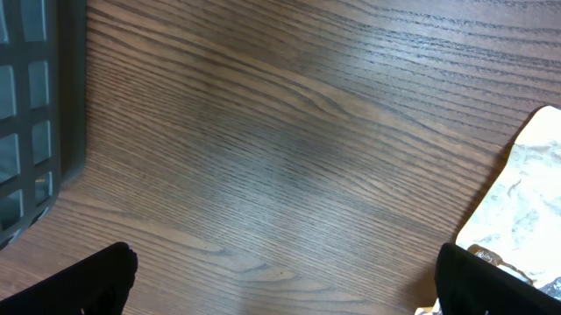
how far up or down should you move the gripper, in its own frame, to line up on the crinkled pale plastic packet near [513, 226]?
Down 0.053 m.

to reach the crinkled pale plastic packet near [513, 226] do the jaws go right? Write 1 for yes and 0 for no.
1

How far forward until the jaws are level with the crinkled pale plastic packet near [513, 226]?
Roughly 0.081 m.

